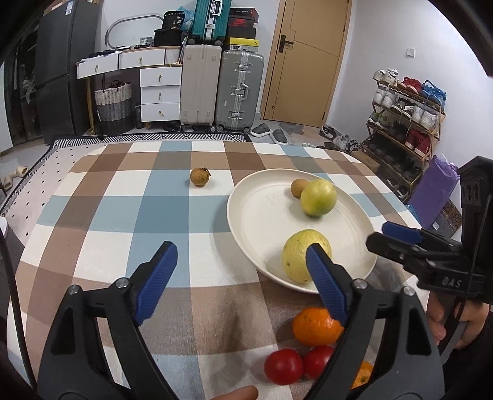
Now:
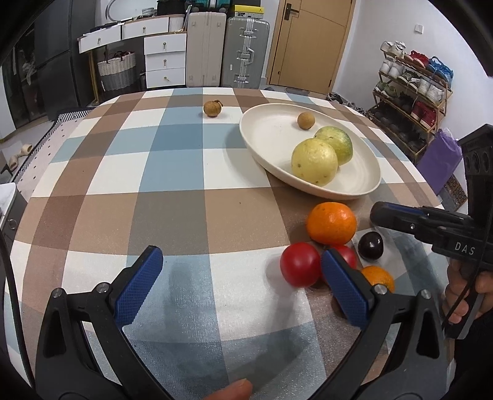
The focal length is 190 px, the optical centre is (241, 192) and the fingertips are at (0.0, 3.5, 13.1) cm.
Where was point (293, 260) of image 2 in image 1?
[277, 366]
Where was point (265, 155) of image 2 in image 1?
[254, 243]
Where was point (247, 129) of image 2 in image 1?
[235, 210]
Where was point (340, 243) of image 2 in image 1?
[324, 345]
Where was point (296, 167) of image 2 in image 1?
[285, 265]
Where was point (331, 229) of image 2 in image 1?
[316, 335]
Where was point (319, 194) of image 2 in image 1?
[308, 293]
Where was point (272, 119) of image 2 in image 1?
[264, 188]
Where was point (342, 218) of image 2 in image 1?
[328, 327]
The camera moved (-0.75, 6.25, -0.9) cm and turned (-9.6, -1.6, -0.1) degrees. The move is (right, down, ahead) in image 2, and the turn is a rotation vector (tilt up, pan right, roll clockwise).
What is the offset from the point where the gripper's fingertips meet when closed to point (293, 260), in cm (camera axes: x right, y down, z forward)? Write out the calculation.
Match in image 1: (277, 366)
Lens distortion: too large to triangulate
Depth by eye ≈ 11.4 cm
Right of the camera ≈ 3.4 cm
Down from the camera ≈ 4.4 cm
From the fingertips = (right, down, depth) - fingertips = (3.4, 4.4, 11.4) - (0.0, 3.5, 13.1) = (3.4, 0.9, -1.7) cm
Would closing now pinch that exact spot? maybe
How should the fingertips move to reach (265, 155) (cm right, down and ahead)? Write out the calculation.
Match in image 1: (254, 243)
Lens distortion: small
Without the rotation = (254, 243) rotated by (9.6, 1.6, 0.1) degrees = (259, 210)
Parallax in y = 210 - 155 = 55 px
Pixels from centre = 210 - 192 = 18 px
Depth = (focal length × move down - pixels from centre × move ahead) / parallax = (190 × 6.25 - 18 × (-0.9)) / 55 = (1187.5 - (-16.2)) / 55 = 1203.7 / 55 = 21.9 cm
Right of the camera ≈ 2.9 cm
Down from the camera ≈ -4.4 cm
From the fingertips = (right, down, depth) - fingertips = (2.9, -4.4, 21.9) - (0.0, 3.5, 13.1) = (2.9, -7.9, 8.8) cm
Would closing now pinch that exact spot? no
